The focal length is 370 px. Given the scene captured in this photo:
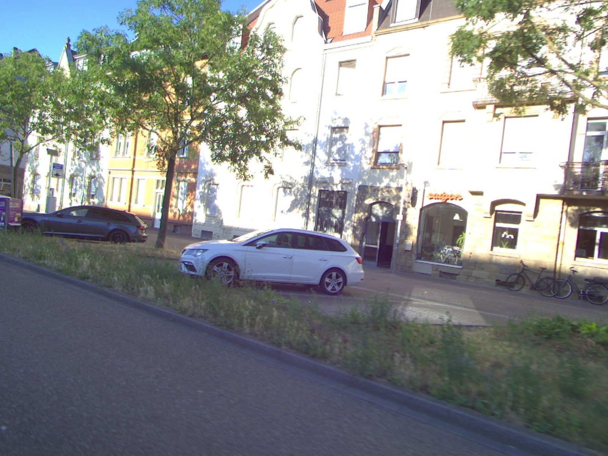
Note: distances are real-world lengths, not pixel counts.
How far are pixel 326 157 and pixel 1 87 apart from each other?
1568 cm

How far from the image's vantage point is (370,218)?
18.6 m

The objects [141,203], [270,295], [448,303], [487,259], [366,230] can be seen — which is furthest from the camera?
[141,203]

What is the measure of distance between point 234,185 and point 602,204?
60.5 feet

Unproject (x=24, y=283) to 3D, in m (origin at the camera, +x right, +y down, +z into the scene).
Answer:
(-5.03, 0.97, 7.06)

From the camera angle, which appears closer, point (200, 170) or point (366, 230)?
point (366, 230)

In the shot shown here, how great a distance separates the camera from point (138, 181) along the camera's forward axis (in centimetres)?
2989

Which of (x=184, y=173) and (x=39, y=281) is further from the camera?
(x=184, y=173)

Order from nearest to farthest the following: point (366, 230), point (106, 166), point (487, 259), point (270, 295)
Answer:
point (270, 295) < point (487, 259) < point (366, 230) < point (106, 166)

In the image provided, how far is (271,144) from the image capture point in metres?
13.0

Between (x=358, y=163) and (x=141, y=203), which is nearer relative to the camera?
(x=358, y=163)

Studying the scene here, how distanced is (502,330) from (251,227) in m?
17.4

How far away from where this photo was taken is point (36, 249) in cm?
963

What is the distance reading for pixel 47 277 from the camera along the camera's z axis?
7.88 meters

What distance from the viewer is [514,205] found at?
14435mm

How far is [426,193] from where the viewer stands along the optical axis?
1650cm

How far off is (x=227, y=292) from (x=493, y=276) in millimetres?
11746

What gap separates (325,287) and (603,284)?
1093cm

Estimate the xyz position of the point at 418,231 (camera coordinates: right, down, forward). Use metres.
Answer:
(5.24, 0.17, 16.78)

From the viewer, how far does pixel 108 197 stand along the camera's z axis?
104 feet

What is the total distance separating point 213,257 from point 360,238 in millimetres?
11530

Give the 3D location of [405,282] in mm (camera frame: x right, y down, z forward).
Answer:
(3757, 1931, 13599)

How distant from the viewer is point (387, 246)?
21908 millimetres
